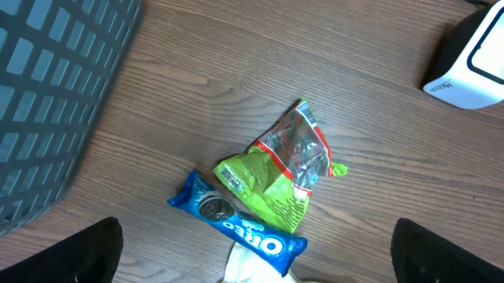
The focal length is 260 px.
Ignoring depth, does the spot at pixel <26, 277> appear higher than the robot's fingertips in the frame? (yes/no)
no
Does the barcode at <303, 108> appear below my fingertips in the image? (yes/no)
no
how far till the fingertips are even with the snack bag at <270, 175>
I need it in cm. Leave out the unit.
22.0
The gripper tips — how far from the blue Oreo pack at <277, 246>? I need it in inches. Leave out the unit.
10.7
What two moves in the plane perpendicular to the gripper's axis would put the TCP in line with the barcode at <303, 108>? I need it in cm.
right by 7.0, down by 4.2
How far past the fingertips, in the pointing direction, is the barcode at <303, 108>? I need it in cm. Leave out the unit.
26.6
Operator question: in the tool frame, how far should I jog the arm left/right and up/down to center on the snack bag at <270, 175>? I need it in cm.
right by 2.4, down by 12.0
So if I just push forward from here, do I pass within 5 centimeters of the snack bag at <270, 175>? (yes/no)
no
